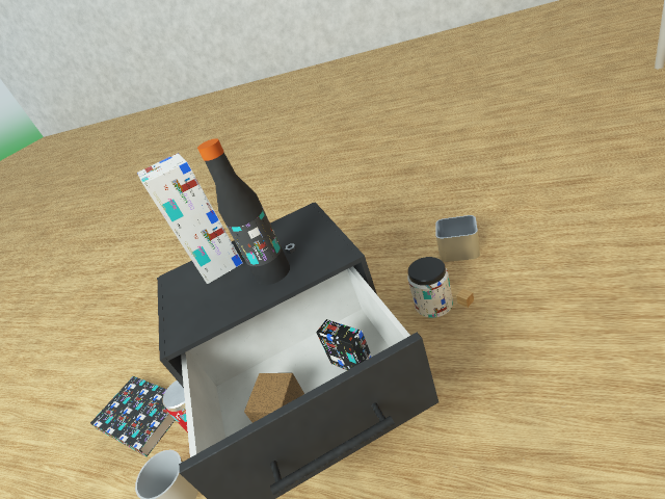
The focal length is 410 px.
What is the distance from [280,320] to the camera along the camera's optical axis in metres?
0.70

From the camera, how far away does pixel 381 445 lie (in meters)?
0.71

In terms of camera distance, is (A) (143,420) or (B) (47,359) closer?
(A) (143,420)

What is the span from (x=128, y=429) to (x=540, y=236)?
3.433 ft

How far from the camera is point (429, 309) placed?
88.3 centimetres

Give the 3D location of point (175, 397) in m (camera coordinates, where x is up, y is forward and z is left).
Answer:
(-0.273, 0.752, 0.290)

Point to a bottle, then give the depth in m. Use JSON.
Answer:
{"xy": [245, 217], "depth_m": 0.579}

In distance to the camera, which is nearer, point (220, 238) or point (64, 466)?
point (220, 238)

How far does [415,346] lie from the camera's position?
0.49 m

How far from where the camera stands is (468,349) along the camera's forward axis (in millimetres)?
813

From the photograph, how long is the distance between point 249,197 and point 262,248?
8.2 cm

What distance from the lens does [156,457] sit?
2.405 feet

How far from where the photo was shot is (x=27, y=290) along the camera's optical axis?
5.374 ft

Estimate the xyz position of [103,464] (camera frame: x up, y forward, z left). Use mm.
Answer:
(-451, 859, 482)

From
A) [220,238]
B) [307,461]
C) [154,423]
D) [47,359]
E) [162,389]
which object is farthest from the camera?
[47,359]

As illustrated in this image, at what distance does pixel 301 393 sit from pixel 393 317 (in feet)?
0.65

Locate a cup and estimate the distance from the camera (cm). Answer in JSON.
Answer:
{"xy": [162, 477], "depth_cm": 74.6}

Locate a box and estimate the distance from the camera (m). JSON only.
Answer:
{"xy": [190, 216], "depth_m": 0.644}

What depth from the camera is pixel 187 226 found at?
2.122 ft

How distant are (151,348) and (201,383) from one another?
1.830 feet
